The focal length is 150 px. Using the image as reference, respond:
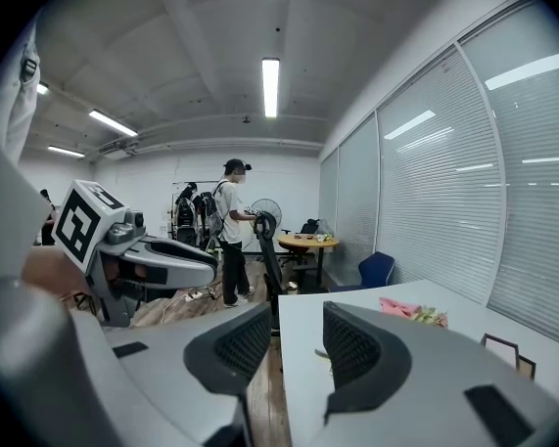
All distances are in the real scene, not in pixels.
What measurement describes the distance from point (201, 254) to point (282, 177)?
3614 mm

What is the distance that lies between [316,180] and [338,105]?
1.78m

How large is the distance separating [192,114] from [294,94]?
2.55 meters

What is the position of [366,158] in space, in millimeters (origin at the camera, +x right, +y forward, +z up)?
(1044, 1556, 808)

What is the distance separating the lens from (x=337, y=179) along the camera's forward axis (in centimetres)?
247.1

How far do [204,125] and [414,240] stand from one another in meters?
4.71

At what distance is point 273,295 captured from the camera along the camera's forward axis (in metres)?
0.97

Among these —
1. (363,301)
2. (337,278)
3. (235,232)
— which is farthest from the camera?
(337,278)

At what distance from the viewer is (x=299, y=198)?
360.7 centimetres

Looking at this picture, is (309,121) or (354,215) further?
(309,121)

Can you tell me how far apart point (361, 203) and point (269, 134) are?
2.90m

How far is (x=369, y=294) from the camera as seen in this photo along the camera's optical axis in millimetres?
626

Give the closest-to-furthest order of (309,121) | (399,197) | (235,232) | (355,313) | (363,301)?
(355,313)
(363,301)
(399,197)
(235,232)
(309,121)

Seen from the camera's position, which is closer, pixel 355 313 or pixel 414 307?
pixel 355 313

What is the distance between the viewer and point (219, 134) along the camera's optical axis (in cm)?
336.3

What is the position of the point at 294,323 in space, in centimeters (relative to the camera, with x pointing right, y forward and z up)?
(4.7, 47.5, -36.5)

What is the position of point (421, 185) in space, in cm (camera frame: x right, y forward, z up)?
(104.3, 80.4, 30.3)

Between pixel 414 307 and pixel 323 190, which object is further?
pixel 323 190

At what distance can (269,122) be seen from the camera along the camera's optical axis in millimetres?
3357

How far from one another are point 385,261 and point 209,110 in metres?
4.46

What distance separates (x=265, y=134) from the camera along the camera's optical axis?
3.39m

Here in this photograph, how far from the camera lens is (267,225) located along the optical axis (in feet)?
3.15

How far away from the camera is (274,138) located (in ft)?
10.36
